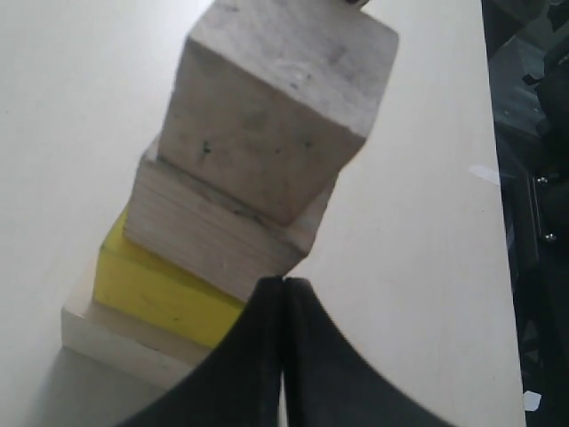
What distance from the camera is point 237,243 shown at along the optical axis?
0.401 feet

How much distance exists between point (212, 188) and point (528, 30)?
7.537 feet

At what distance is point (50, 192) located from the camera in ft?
0.930

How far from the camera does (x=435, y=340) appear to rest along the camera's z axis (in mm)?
347

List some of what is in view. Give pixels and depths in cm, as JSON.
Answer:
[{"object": "top cube", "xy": [276, 107], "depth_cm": 8.3}]

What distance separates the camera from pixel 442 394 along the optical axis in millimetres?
327

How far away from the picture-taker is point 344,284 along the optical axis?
13.33 inches

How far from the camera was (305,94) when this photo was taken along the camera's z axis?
8.2 cm

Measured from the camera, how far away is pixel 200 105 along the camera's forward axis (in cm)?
8.9

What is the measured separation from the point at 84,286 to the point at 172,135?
12.2cm

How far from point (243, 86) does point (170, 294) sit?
9.9 centimetres

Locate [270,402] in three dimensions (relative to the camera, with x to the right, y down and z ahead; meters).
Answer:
(-0.002, 0.031, 0.065)

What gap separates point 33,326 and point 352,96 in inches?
9.38

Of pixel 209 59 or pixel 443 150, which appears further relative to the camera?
pixel 443 150

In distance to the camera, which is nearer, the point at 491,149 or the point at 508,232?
the point at 508,232

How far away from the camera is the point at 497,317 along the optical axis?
384mm

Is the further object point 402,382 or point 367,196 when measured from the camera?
point 367,196

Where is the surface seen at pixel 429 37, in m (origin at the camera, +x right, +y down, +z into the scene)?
(0.189, -0.200, 0.566)
